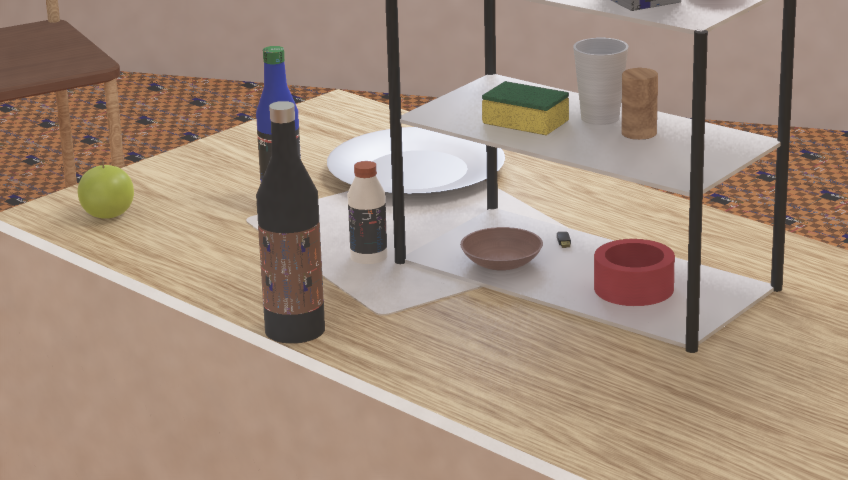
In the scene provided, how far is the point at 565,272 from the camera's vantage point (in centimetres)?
271.4

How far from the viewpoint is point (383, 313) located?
8.626 ft

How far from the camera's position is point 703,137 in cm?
239.5

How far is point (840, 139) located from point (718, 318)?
2.789m

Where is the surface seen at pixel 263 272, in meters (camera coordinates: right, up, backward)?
(-0.198, -0.040, -2.546)

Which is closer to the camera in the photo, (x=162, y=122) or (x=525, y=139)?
(x=525, y=139)

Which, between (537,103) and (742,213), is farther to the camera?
(742,213)

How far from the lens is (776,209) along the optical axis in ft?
8.568

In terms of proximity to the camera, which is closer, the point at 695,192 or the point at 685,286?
the point at 695,192

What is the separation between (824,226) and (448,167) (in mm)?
1917

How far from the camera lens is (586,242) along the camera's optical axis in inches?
110.22

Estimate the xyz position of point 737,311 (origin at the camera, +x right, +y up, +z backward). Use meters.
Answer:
(0.394, -0.090, -2.594)

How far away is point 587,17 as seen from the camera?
17.714ft

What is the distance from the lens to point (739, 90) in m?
5.353

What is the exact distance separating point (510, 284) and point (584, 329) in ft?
0.488

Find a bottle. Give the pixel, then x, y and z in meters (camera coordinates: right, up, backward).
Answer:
[289,238], at (-0.163, 0.002, -2.506)

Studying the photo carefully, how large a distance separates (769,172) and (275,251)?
2758mm

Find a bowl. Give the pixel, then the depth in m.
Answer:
(501,247), 2.777 m

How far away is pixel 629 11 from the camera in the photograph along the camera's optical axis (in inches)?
95.33
